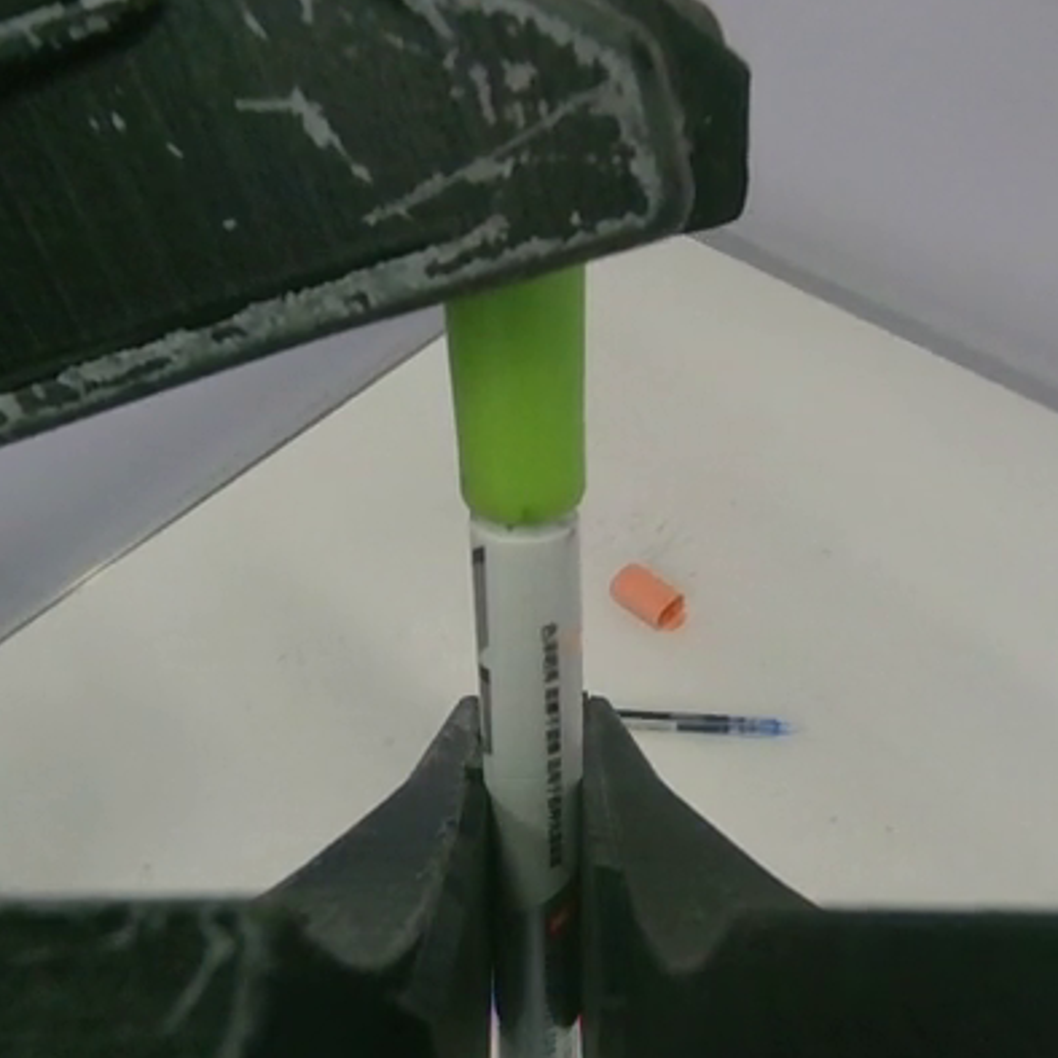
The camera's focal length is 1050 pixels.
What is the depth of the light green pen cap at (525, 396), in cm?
9.0
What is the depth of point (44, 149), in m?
0.069
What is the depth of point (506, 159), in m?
0.065
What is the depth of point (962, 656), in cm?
55.6
